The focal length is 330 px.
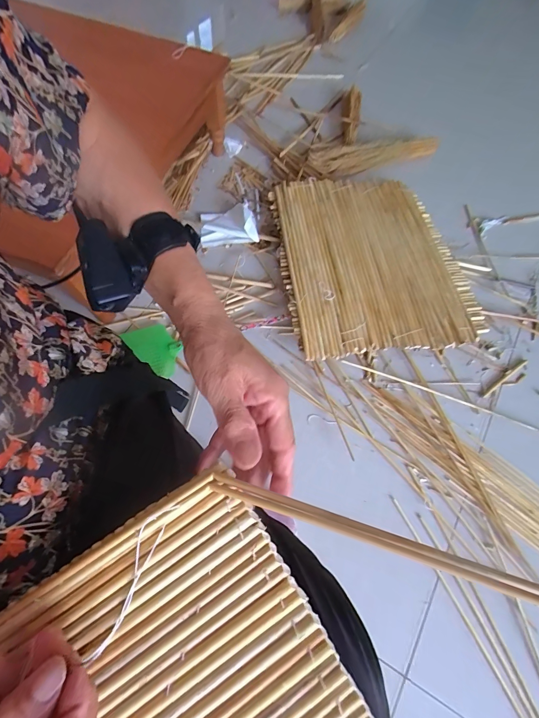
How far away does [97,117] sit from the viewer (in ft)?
0.896

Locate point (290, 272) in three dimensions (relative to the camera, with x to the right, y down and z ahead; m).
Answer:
(0.048, -0.201, 0.772)

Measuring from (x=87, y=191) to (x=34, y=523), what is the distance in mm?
269

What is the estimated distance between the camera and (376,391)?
2.364ft

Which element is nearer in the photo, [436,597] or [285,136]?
[436,597]

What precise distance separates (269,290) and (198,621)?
0.666 m

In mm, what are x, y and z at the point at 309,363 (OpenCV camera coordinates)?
(88, 11, 726)

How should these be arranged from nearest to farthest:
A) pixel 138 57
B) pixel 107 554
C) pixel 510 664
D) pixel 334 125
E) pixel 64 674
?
1. pixel 64 674
2. pixel 107 554
3. pixel 510 664
4. pixel 138 57
5. pixel 334 125

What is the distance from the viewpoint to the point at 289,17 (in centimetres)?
105.3

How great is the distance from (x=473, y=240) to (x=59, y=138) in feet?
3.130

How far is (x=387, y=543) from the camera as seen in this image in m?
0.185

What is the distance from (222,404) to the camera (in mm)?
227

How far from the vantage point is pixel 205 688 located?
0.621ft

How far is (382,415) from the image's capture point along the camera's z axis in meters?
0.697

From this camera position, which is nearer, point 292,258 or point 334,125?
point 292,258

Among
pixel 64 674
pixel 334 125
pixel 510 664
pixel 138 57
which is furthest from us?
pixel 334 125

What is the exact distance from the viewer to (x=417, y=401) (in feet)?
2.334

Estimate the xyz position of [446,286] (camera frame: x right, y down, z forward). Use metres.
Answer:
(0.416, -0.171, 0.782)

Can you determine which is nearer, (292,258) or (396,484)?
(396,484)

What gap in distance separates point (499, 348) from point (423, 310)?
0.681 feet

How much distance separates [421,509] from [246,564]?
543mm

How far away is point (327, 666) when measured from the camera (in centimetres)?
18.8

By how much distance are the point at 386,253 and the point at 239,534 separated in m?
0.752
